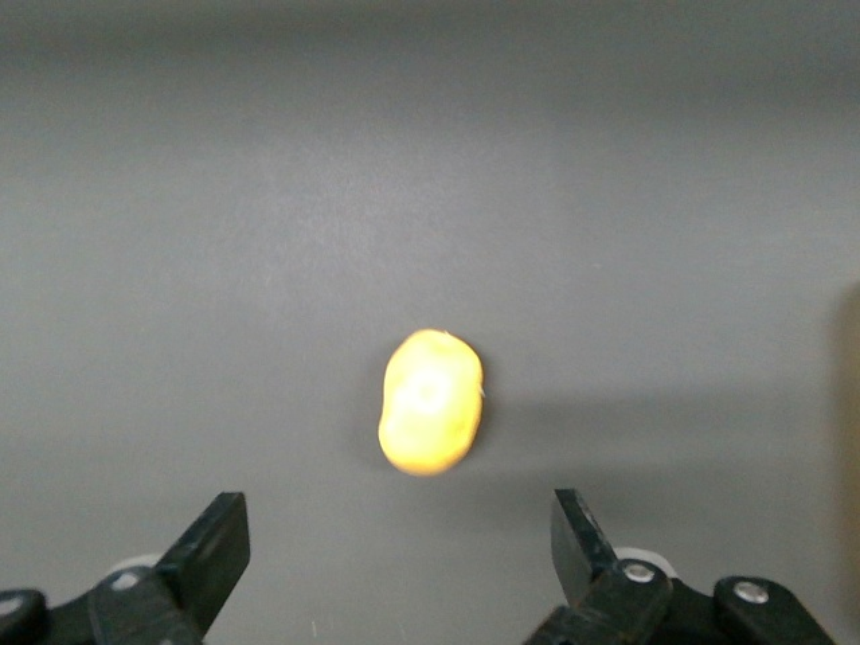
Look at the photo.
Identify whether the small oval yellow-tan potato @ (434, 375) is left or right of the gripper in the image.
Going by the photo, right.
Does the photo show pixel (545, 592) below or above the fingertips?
Pixel (545, 592) appears below the fingertips in the photo.
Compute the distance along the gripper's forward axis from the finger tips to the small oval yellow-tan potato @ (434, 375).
Still 6.7 inches.
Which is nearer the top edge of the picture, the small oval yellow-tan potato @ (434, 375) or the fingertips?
The small oval yellow-tan potato @ (434, 375) is nearer the top of the picture than the fingertips.
